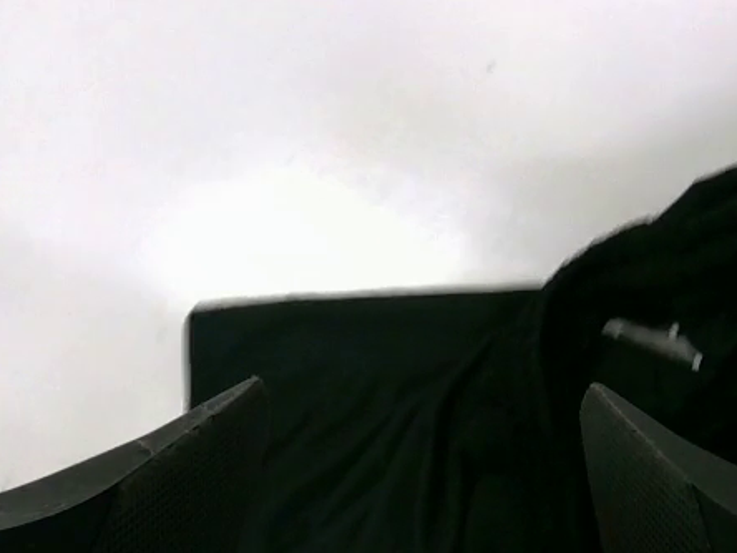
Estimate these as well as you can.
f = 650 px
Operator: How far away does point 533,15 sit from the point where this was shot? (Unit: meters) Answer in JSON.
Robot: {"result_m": 0.307}
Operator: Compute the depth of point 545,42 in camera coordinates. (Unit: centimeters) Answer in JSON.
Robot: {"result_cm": 30.4}
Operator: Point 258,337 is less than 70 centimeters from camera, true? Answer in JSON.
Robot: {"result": true}
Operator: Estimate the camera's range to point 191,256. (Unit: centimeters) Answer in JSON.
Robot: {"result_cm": 34.4}
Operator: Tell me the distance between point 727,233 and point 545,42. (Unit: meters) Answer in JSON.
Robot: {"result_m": 0.124}
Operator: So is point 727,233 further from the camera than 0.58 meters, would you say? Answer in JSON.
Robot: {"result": false}
